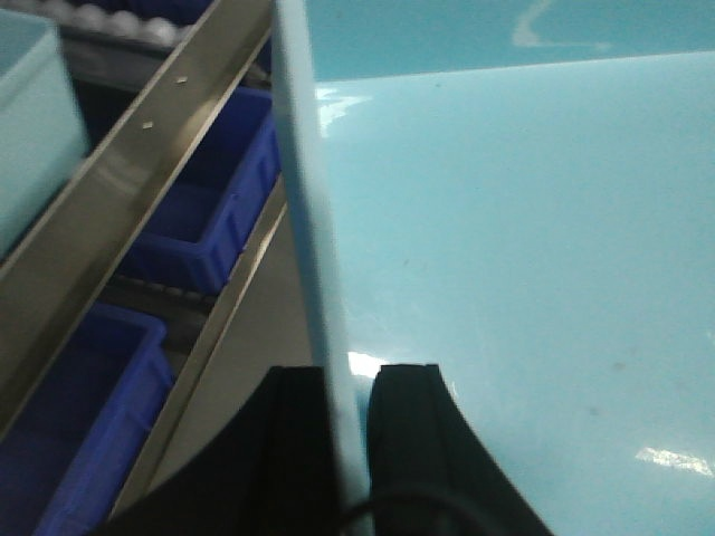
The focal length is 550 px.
What's the straight distance from pixel (454, 371) over to the pale sky-blue bin at pixel (502, 279)?
(a) 0.035 m
(b) 0.024 m
(c) 0.016 m
(d) 0.011 m
Answer: a
Compute the depth of the pale sky-blue bin at pixel (502, 279) in camera coordinates.
(a) 0.403 m
(b) 0.180 m
(c) 0.269 m
(d) 0.121 m
Answer: b
What distance separates pixel (401, 290) from the camera?
(a) 0.179 m
(b) 0.597 m
(c) 0.327 m
Answer: a
How far is pixel (419, 209) from me, looking through this camera?
(a) 0.281 m
(b) 0.191 m
(c) 0.130 m
Answer: b
Which is the far one, pixel (615, 498) or pixel (69, 304)?
(a) pixel (69, 304)
(b) pixel (615, 498)
Answer: a
pixel (615, 87) or pixel (223, 448) nearer to camera
(a) pixel (615, 87)
(b) pixel (223, 448)
Answer: b
What distance is pixel (454, 371) from the camera at?
(a) 0.168 m
(b) 0.302 m
Answer: a
Next, the distance between pixel (69, 304) and pixel (401, 290).
(a) 0.145 m
(b) 0.068 m
(c) 0.309 m
Answer: c
